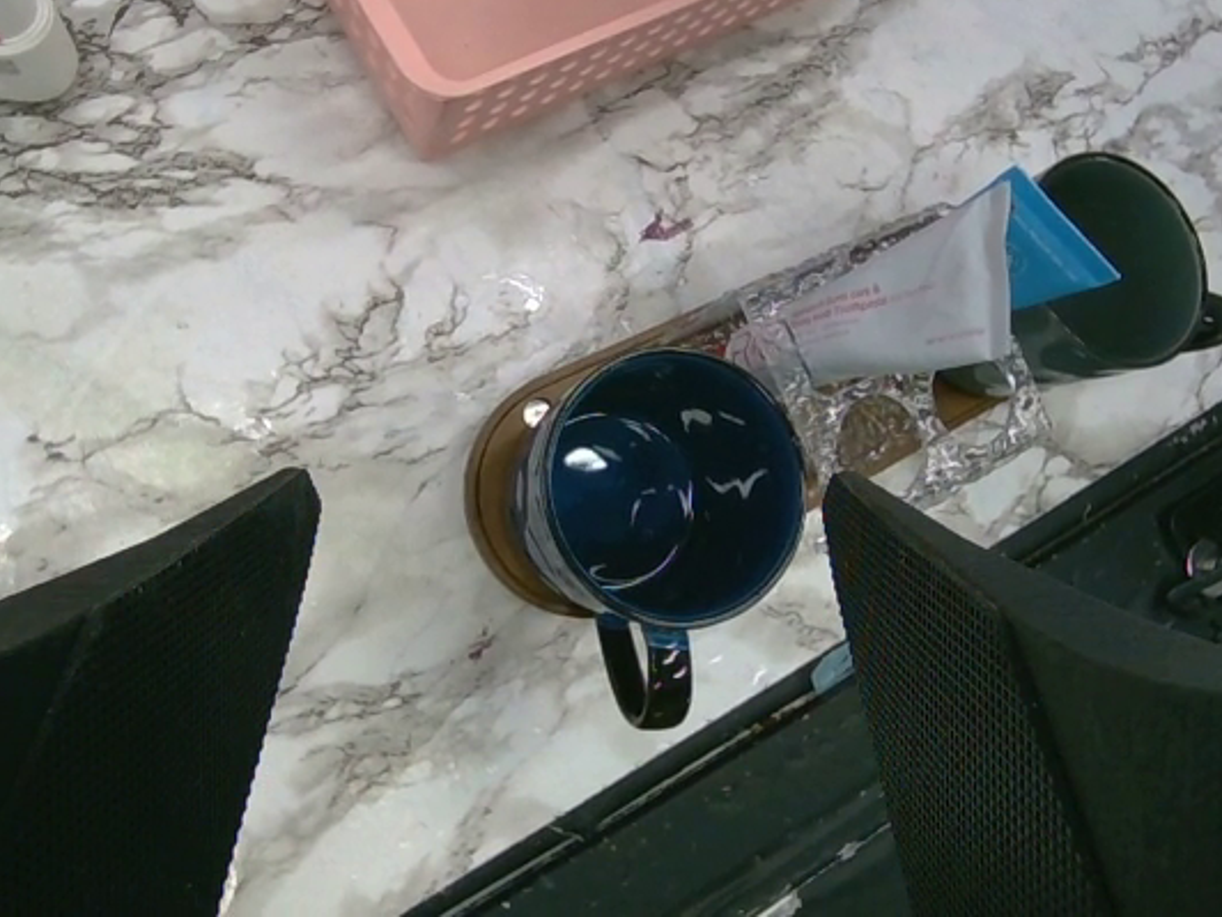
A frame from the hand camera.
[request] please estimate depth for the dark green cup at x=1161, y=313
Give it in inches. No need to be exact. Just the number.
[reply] 15
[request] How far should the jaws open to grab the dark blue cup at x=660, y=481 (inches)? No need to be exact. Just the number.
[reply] 3
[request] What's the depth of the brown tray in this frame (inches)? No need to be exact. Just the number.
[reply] 14
